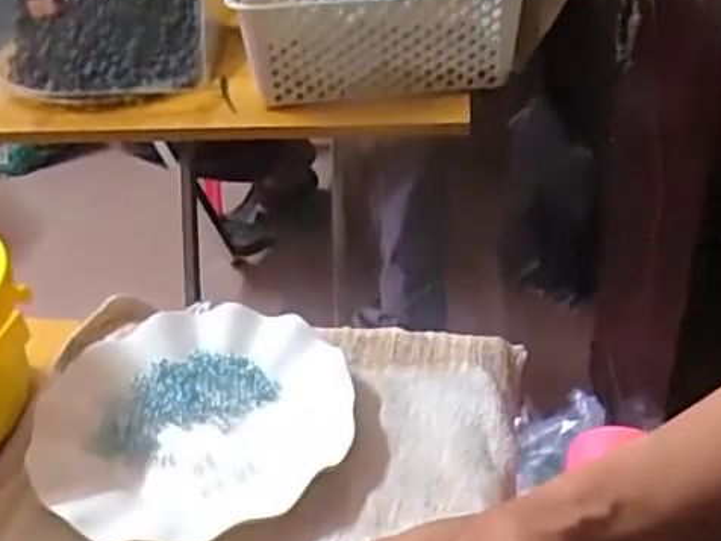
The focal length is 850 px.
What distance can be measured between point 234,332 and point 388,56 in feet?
1.395

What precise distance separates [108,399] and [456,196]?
0.685 m

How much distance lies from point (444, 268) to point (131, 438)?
73.7cm

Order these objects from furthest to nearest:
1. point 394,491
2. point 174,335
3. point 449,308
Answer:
1. point 449,308
2. point 174,335
3. point 394,491

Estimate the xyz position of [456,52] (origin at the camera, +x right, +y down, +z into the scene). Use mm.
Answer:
(101, -227, 878)

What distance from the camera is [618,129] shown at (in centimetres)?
109.0

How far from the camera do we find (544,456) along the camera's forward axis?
3.283 feet

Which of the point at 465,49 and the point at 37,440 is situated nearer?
the point at 37,440

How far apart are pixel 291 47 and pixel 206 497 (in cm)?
52.3

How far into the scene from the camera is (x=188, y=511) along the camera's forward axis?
0.461 meters

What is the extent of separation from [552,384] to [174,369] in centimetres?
85.2

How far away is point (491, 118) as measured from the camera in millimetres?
1036

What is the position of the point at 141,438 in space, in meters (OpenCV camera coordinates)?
(-0.129, 0.099, 0.503)

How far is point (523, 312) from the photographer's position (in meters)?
1.241

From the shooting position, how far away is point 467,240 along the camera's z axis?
3.821 ft

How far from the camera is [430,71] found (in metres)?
0.895

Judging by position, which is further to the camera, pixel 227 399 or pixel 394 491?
pixel 227 399

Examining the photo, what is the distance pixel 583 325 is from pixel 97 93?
74.1 cm

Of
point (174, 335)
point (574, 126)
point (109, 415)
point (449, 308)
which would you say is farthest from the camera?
point (449, 308)

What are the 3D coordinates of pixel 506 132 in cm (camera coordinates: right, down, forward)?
(18.4, -17.3, 105.7)

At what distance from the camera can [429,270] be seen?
1184mm

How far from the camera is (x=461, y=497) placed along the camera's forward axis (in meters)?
0.449

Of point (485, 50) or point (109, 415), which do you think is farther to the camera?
point (485, 50)
